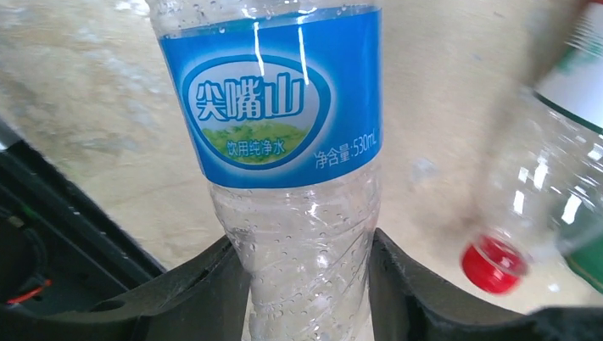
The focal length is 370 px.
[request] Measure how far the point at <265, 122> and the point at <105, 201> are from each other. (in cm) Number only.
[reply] 17.4
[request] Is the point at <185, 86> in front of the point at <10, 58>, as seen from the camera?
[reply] yes
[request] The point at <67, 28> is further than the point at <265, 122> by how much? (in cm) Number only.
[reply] 8.4
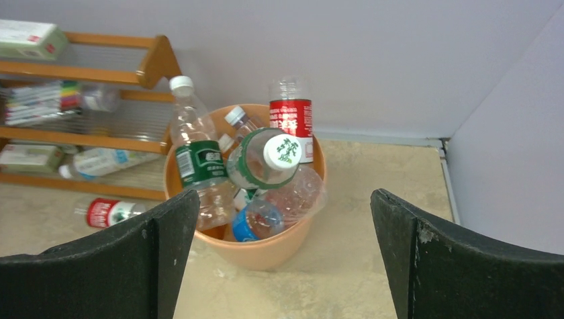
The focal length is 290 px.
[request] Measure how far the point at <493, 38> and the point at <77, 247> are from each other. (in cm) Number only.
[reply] 64.8
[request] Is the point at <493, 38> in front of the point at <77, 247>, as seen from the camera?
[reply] no
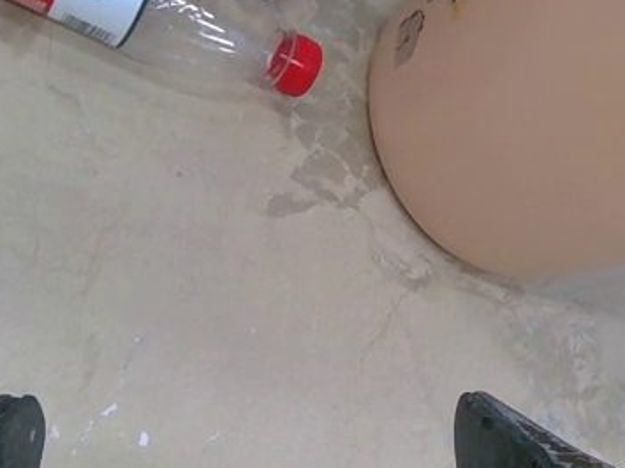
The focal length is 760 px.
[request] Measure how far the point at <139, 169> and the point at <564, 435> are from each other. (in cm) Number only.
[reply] 32.8
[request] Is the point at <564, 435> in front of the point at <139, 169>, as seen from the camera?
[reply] no
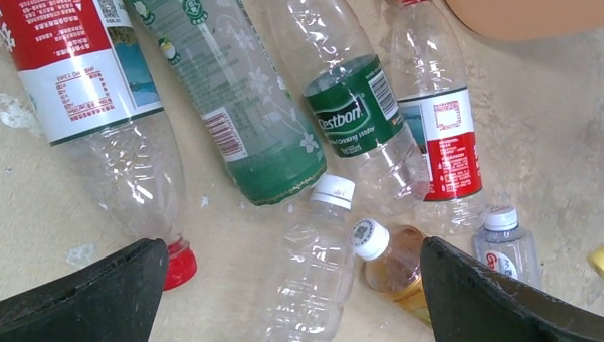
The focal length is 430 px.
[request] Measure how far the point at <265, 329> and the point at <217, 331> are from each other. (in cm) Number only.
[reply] 3.6
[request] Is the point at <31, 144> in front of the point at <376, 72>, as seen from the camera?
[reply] yes
